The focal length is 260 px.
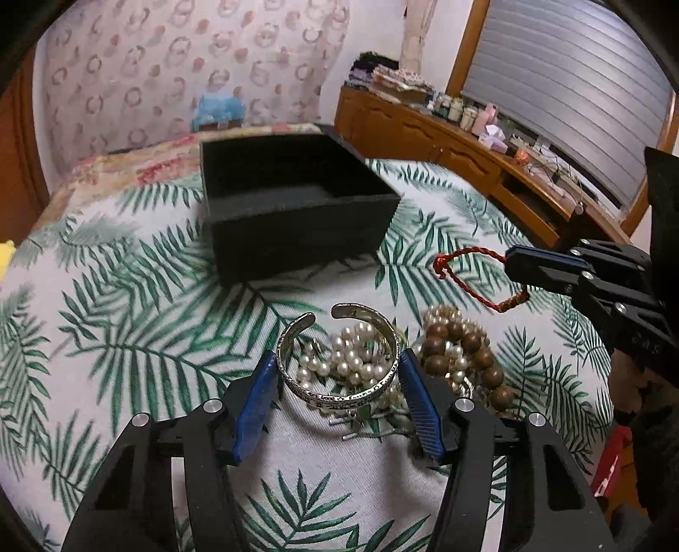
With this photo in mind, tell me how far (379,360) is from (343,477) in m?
0.07

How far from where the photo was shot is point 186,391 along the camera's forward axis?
0.381 ft

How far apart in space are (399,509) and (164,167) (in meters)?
1.17

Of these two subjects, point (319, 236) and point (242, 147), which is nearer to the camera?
point (319, 236)

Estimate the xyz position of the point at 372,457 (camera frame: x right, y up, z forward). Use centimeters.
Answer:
(1.8, -8.9, 11.7)

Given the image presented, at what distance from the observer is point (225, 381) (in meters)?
0.13

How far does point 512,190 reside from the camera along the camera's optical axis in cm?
99.0

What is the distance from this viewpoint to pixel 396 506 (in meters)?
0.10

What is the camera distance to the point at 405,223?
0.26 metres

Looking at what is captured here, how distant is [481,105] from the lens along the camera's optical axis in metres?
1.28

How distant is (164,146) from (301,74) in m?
1.22

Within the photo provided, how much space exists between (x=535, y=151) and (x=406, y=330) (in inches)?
65.50

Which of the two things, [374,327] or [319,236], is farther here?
[319,236]

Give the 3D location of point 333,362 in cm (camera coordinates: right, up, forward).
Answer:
(-0.3, -4.0, 13.9)

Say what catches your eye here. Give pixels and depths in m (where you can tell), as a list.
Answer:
- red cord bracelet (471,272)
- open black box (293,204)
- silver cuff bangle (340,389)
- wooden dresser (467,145): 1.070 m
- brown bead bracelet (458,353)

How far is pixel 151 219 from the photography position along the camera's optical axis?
18.8 cm

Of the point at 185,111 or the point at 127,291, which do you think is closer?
the point at 127,291

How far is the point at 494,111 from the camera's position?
103.4 centimetres
